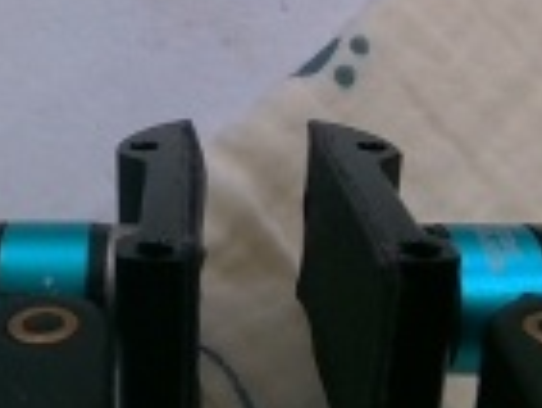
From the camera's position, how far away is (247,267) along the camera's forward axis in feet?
0.341

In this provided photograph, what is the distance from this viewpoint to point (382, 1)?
0.151 metres

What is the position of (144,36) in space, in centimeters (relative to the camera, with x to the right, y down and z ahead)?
(-2.2, -2.9, 14.4)

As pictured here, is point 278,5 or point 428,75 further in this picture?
point 278,5

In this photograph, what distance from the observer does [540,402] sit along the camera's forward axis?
64 mm

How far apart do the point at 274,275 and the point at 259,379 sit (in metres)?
0.013

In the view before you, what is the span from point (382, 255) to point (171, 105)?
0.070m

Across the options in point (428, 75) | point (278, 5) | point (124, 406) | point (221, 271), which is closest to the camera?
point (124, 406)

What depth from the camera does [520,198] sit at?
0.115 meters

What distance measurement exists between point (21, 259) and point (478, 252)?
43 mm

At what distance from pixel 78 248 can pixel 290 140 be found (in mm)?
46

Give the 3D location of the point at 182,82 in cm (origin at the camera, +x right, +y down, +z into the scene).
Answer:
(-1.5, -2.1, 14.0)

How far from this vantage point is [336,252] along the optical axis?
0.089 m

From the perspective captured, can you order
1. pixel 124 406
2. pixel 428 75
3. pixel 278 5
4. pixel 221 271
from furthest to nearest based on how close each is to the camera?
1. pixel 278 5
2. pixel 428 75
3. pixel 221 271
4. pixel 124 406

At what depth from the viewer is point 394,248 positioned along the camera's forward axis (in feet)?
0.249

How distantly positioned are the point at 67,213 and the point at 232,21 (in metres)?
0.048

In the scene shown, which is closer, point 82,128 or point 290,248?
point 290,248

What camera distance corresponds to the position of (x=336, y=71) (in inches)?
5.11

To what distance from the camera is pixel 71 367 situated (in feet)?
0.210

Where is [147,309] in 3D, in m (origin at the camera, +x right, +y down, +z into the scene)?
(-0.011, 0.009, 0.073)

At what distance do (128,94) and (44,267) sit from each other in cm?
6.3

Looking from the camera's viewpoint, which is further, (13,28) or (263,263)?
(13,28)

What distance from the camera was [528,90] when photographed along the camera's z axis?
0.127 m
